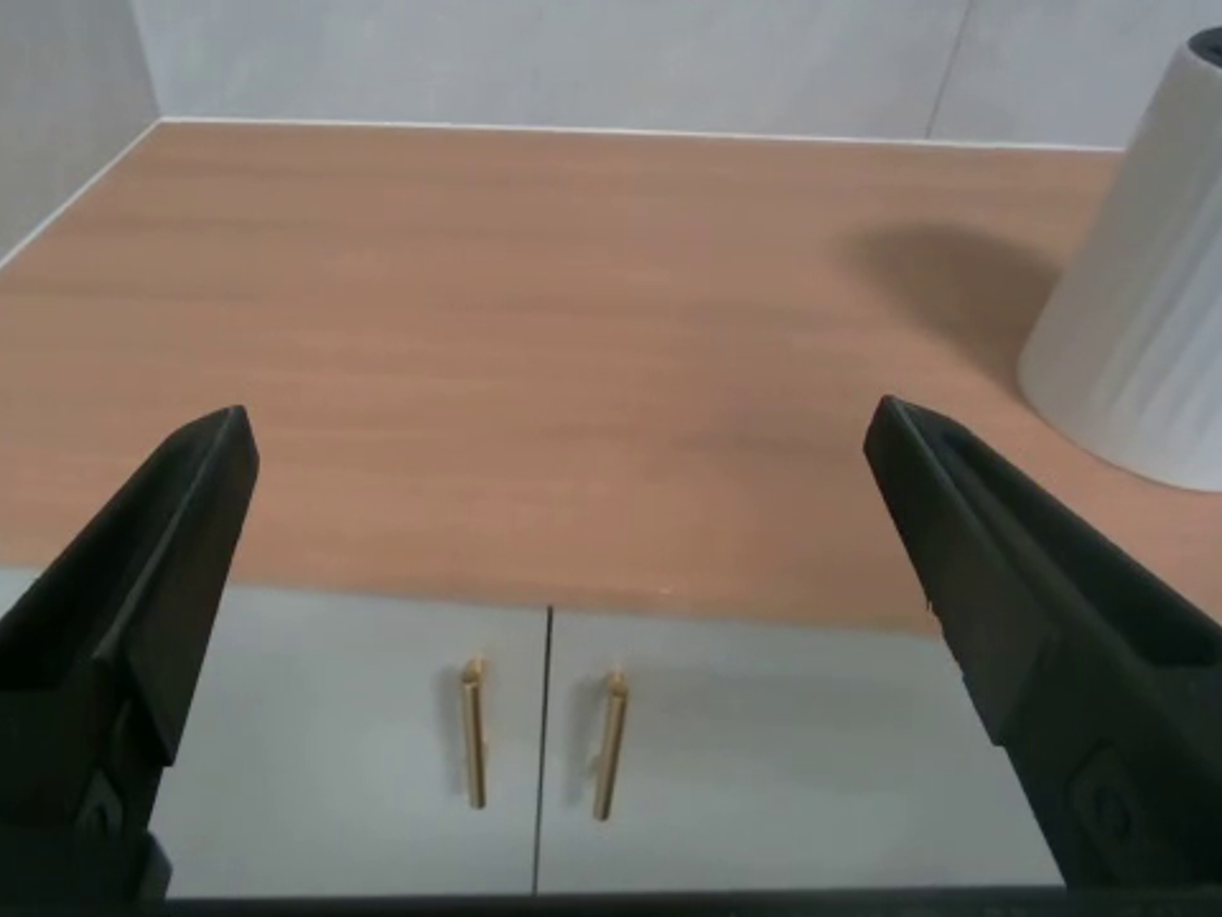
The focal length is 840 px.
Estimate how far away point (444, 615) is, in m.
0.388
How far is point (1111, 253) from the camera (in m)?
0.439
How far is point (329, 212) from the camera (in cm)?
66.2
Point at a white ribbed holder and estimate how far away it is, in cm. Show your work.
Position in the image: (1195, 281)
Endpoints: (1169, 64), (1169, 485)
Size in pixels = 485 − 64 = 421 px
Actual size ≈ 21.1 cm
Distance from the camera = focal length × actual size ÷ size in pixels = 840 × 21.1 ÷ 421 = 42.1 cm
